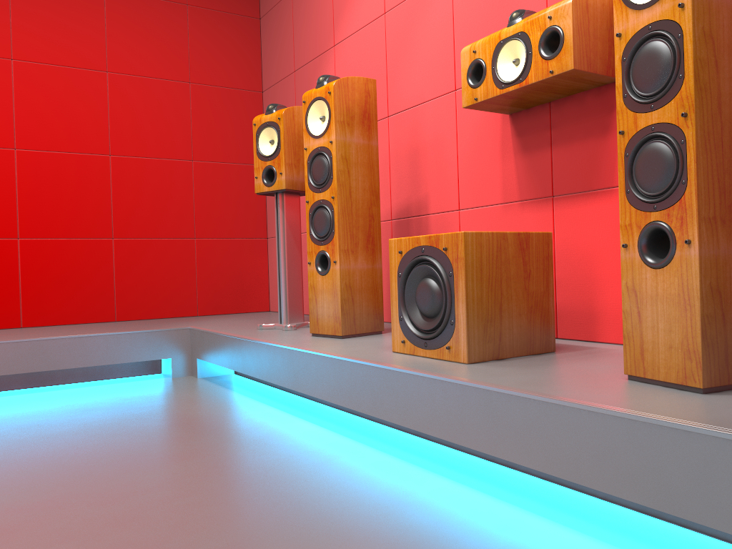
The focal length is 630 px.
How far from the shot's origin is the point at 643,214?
4.44ft

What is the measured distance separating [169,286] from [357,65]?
70.9 inches

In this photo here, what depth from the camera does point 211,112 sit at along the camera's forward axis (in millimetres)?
4140

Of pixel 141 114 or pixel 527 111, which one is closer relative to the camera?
pixel 527 111

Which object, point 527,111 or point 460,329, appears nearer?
point 460,329

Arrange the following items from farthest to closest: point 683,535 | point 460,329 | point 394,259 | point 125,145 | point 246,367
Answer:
1. point 125,145
2. point 246,367
3. point 394,259
4. point 460,329
5. point 683,535

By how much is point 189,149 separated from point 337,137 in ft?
6.32

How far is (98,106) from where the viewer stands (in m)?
3.77

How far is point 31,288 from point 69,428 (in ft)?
5.57

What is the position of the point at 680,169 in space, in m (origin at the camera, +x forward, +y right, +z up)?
(1.26, 0.62, 0.21)

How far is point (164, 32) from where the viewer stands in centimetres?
398

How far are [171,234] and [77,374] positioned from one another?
3.76 feet

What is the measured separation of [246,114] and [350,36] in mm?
1189

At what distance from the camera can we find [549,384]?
1.39m

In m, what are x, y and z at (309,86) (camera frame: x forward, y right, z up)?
(3.75, -0.33, 1.11)

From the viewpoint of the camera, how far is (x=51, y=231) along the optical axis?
3.63 meters

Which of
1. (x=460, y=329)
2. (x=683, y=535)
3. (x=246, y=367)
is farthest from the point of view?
(x=246, y=367)

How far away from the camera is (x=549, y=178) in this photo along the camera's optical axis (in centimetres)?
224

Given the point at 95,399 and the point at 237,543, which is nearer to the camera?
the point at 237,543

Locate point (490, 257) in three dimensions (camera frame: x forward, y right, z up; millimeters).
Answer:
(1758, 344, 47)

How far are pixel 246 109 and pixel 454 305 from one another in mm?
2981

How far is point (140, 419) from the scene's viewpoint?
2283 millimetres

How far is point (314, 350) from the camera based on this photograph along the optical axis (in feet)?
6.87
